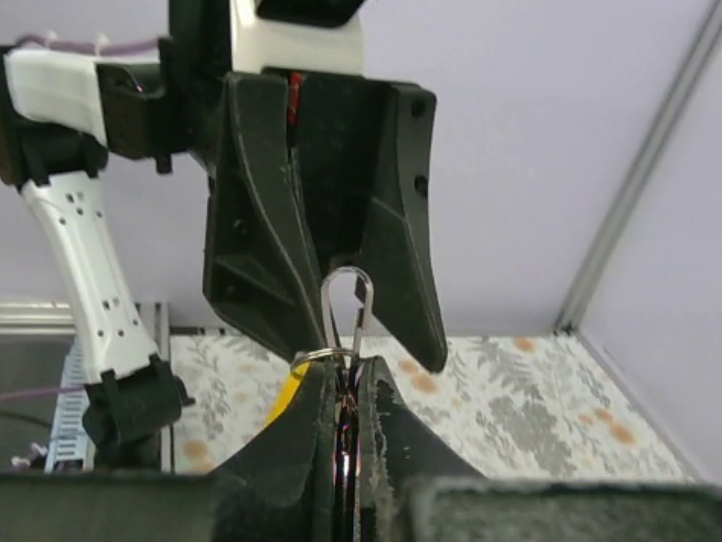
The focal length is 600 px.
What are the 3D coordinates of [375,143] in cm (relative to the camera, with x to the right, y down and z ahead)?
(0.6, -5.6, 26.8)

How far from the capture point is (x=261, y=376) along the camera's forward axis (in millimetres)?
812

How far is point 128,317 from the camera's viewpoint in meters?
0.562

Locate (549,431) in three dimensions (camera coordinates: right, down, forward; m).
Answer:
(0.269, 0.230, 0.845)

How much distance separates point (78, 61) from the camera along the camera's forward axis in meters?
0.404

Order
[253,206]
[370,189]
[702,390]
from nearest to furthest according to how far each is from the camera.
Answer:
[253,206], [370,189], [702,390]

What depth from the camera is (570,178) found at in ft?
3.162

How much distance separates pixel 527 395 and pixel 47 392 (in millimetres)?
665

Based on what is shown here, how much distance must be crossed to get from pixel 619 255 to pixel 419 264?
890 mm

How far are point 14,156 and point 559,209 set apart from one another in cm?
79.0

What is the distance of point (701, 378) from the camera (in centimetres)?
86.5

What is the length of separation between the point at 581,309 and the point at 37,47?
95.2 centimetres

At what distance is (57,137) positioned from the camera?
20.89 inches

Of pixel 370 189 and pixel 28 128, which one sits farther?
pixel 28 128

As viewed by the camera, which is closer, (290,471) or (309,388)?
(290,471)

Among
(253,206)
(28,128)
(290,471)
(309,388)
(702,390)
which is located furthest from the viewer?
(702,390)

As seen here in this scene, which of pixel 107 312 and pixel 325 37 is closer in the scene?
pixel 325 37

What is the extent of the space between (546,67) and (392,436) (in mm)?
854

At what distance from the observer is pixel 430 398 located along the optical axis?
2.792ft

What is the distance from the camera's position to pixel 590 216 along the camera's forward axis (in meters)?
1.020

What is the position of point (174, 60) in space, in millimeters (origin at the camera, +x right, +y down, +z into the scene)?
(-98, -111, 315)

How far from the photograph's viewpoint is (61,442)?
2.142ft

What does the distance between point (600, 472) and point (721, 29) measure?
64.6cm
